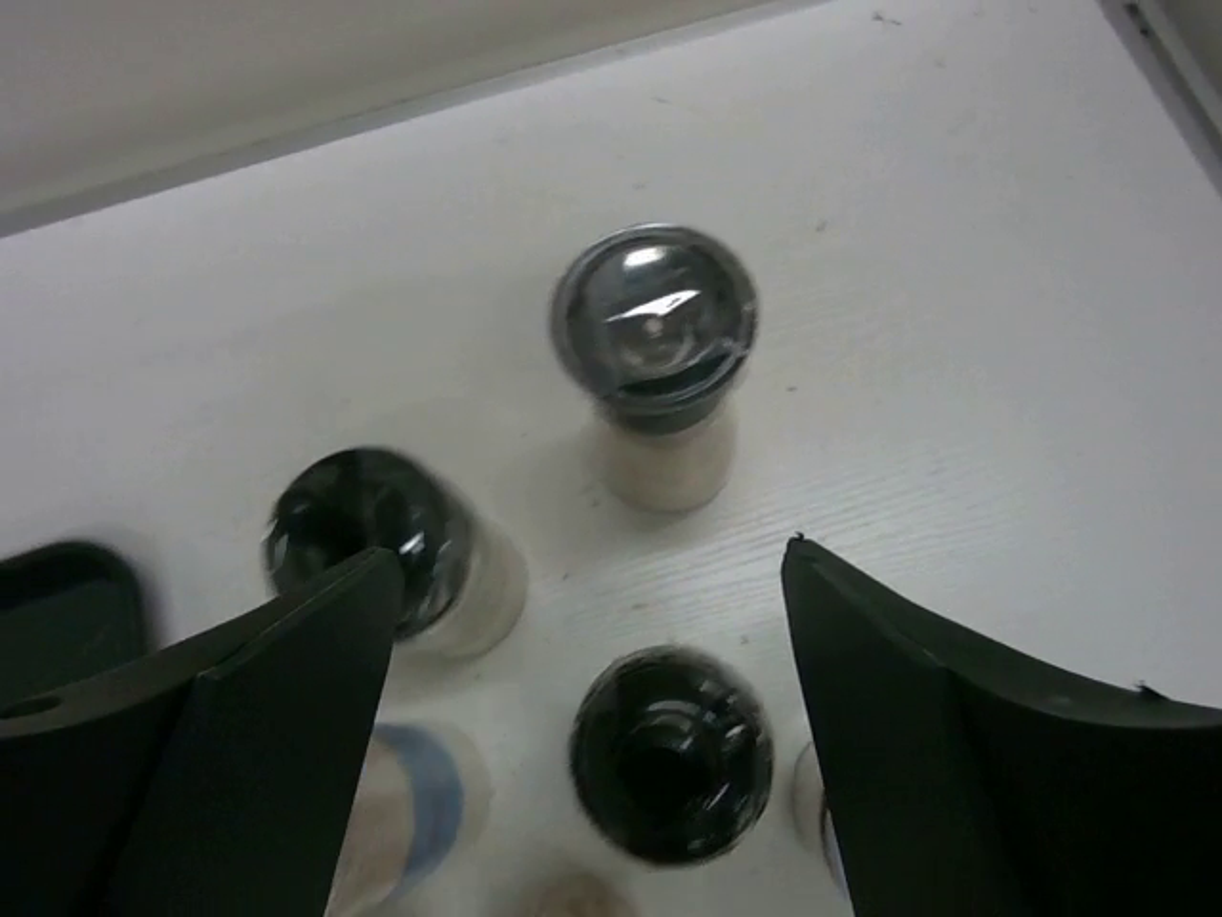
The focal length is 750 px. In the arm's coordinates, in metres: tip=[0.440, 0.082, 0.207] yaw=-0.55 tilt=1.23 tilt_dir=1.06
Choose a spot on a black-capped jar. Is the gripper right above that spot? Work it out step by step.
Black-capped jar: pixel (673, 740)
Spot straight below the gripper: (655, 658)
Error right in the picture ≈ 0.012 m
Error up in the picture ≈ -0.033 m
Picture right, in the arm's axes = (cos(yaw), sin(yaw)) = (cos(-0.55), sin(-0.55)) = (0.853, -0.523)
Picture up, in the arm's axes = (-sin(yaw), cos(yaw)) = (0.523, 0.853)
Move = error right × picture right + error up × picture up = 0.012 × (0.853, -0.523) + (-0.033) × (0.523, 0.853) = (-0.007, -0.034) m
Goal = tip + move = (0.440, 0.082) + (-0.007, -0.034) = (0.433, 0.048) m
Length of the move = √((-0.007)² + (-0.034)²) = 0.035 m
Lined up (within 0.02 m)? 0.035 ≥ 0.02, so no
